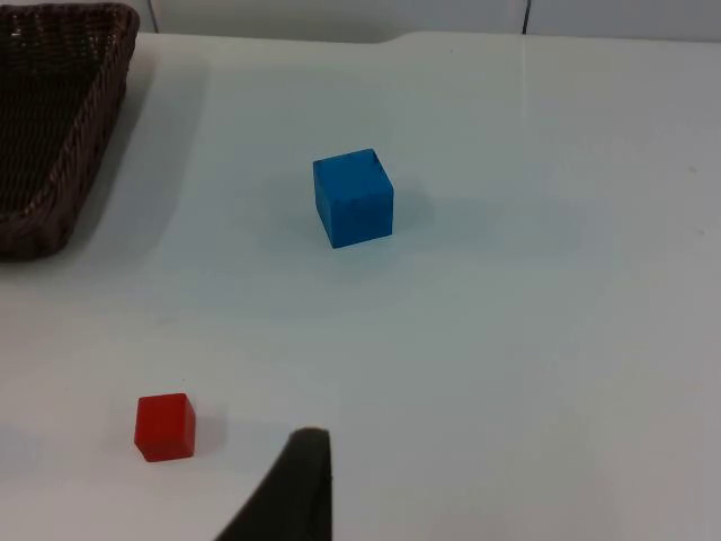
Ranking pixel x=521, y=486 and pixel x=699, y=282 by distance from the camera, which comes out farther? pixel x=699, y=282
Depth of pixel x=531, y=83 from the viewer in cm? 66.6 cm
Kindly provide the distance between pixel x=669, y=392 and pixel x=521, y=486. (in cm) 12.1 cm
